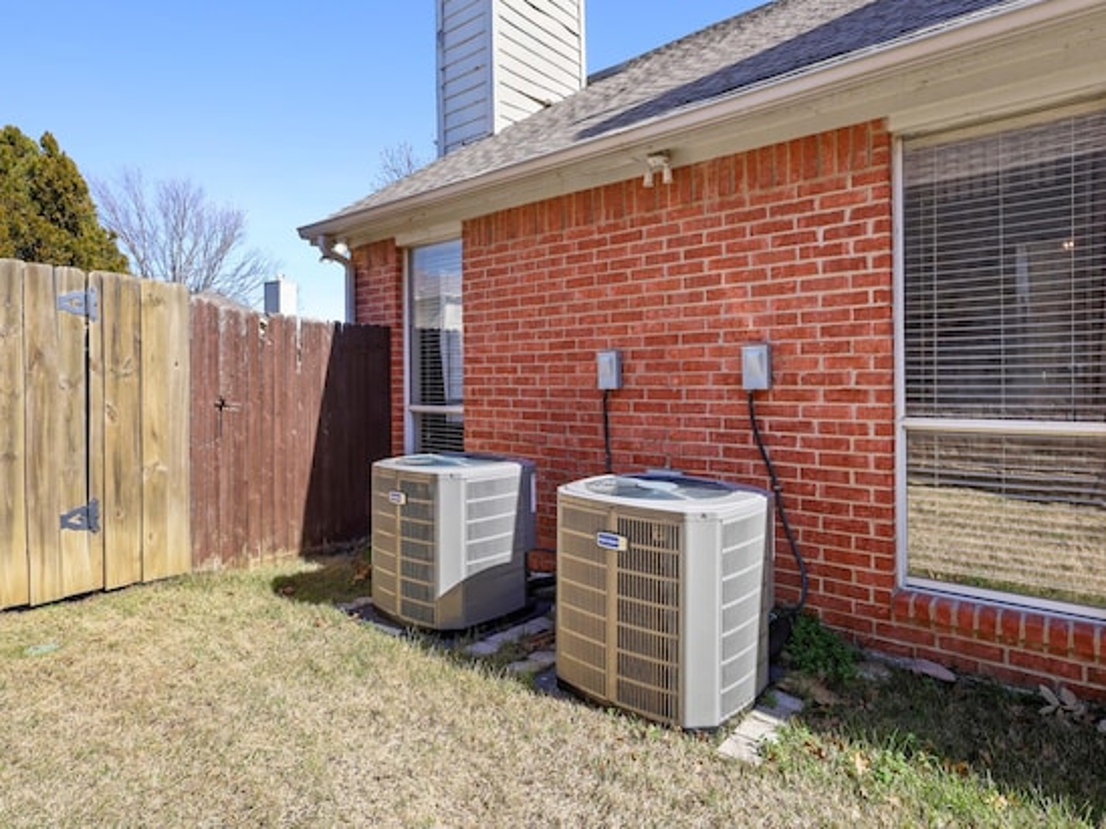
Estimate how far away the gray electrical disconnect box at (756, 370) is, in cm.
371.3
